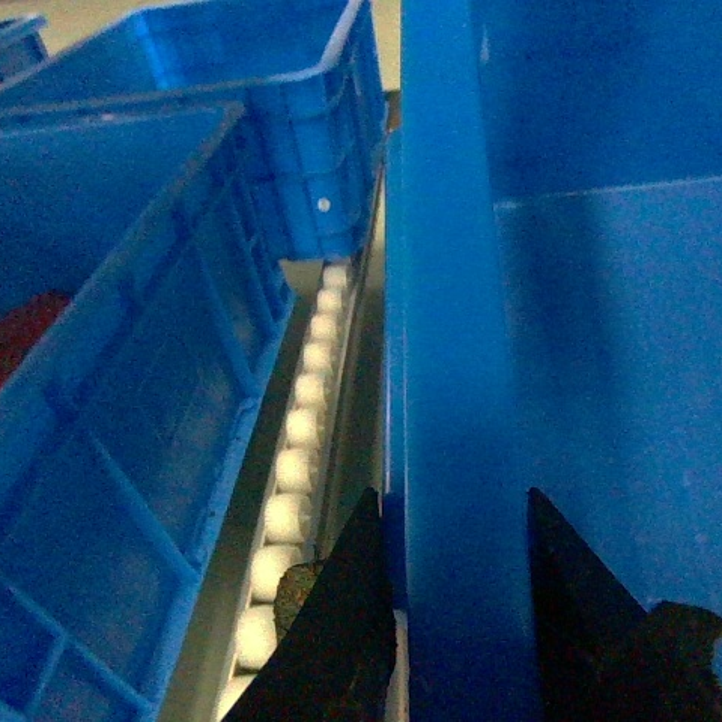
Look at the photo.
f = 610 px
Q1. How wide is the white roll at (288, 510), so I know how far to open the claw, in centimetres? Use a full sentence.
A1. The white roll at (288, 510) measures 2.8 cm across.

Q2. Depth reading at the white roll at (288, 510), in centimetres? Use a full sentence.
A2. The estimated depth of the white roll at (288, 510) from the camera is 36.9 cm.

